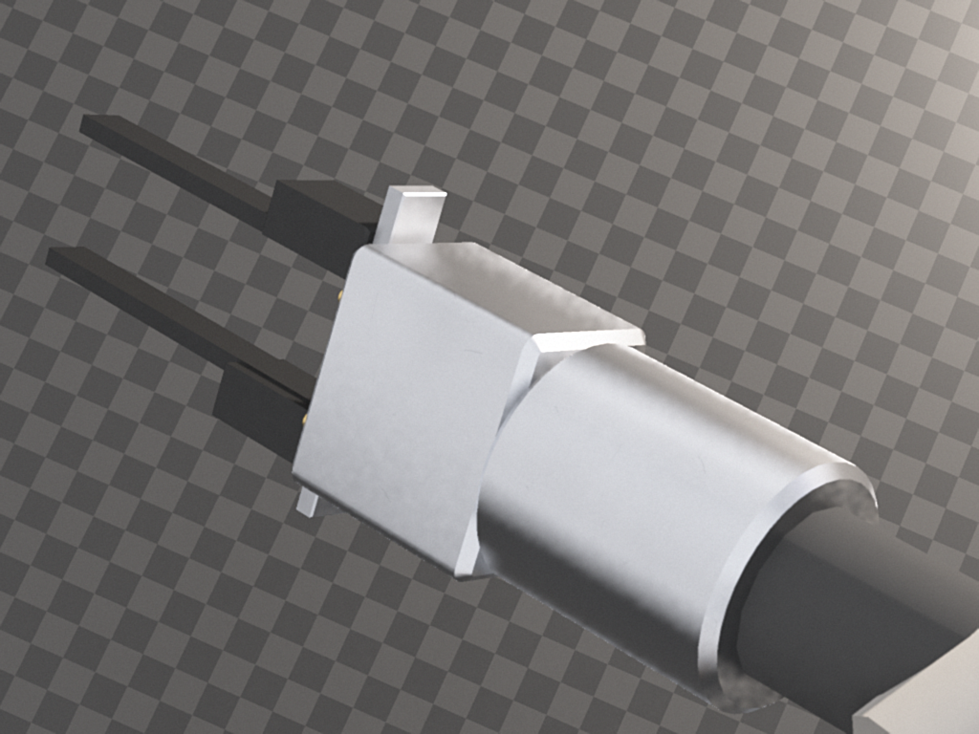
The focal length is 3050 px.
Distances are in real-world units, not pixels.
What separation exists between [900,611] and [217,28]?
50.6 centimetres

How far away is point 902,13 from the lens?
1.106 metres

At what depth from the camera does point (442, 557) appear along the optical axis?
741 mm

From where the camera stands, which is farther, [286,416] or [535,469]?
[286,416]

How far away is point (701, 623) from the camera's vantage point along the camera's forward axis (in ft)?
2.241

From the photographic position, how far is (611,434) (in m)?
0.707

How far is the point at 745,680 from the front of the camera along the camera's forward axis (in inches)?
27.63

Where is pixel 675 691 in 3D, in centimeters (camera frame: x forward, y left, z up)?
(103.6, -6.3, -11.0)

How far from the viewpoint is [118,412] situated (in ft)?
3.489

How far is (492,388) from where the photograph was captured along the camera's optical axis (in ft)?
2.391

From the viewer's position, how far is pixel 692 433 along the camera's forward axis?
0.702 metres

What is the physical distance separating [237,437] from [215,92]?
0.129 meters

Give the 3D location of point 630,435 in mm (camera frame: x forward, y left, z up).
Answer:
(705, -33, -16)

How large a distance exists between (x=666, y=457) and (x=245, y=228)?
41.1 centimetres

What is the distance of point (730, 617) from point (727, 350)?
0.391 metres

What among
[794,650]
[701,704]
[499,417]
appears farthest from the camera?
[701,704]

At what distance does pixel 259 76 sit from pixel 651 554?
44.9 centimetres

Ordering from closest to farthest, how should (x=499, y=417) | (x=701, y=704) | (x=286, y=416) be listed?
(x=499, y=417), (x=286, y=416), (x=701, y=704)

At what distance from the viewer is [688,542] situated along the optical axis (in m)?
0.686

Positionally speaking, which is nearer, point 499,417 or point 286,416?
point 499,417

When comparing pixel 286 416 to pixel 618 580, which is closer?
pixel 618 580

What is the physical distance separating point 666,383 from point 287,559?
1.158ft

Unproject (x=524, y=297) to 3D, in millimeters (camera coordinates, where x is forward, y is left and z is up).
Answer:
(753, -9, 17)
